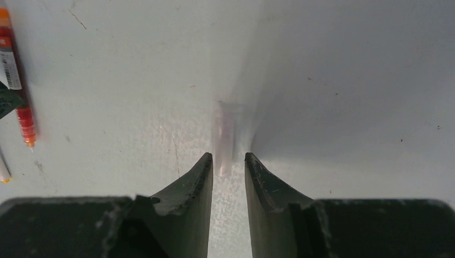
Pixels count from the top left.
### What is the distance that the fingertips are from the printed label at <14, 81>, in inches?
Roughly 7.2 in.

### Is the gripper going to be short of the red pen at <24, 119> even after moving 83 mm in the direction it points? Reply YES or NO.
NO.

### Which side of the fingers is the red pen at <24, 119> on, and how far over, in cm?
Approximately 17.8 cm left.

